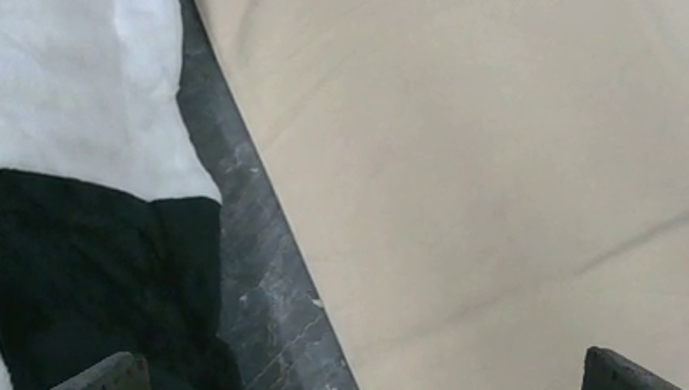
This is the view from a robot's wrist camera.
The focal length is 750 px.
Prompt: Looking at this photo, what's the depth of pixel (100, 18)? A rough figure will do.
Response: It's 41 centimeters away.

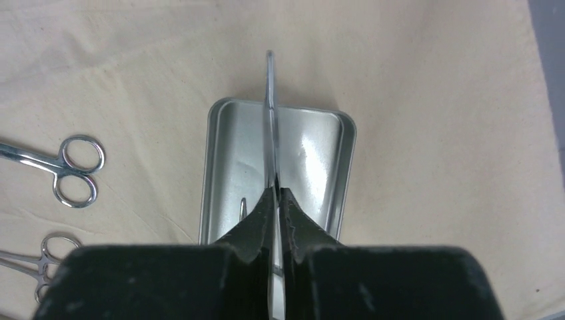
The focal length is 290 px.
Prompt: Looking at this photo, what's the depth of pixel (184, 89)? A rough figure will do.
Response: It's 19 centimeters away.

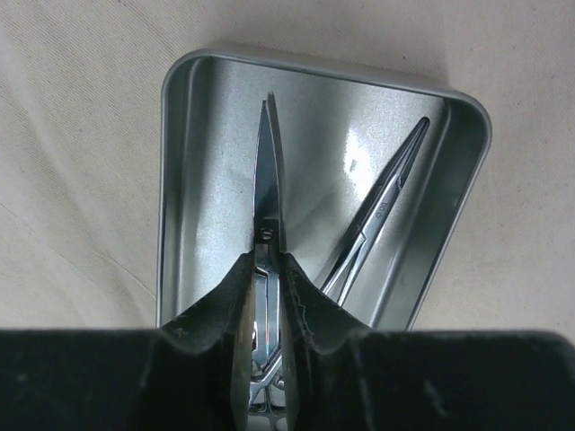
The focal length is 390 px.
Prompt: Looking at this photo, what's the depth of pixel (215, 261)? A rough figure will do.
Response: It's 16 centimeters away.

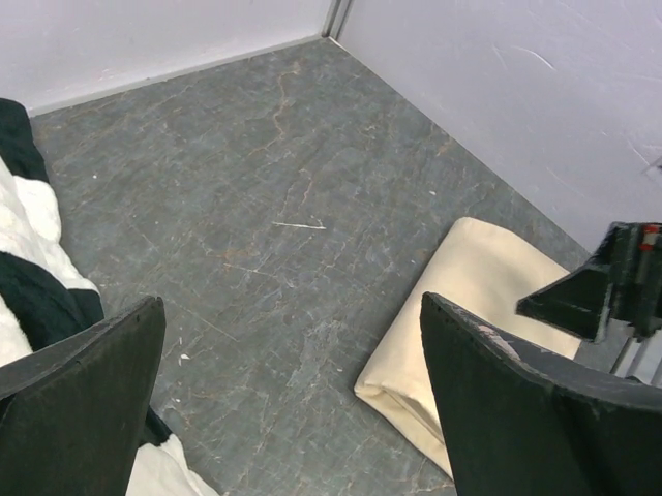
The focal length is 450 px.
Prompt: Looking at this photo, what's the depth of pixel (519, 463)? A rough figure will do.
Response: It's 9 centimeters away.

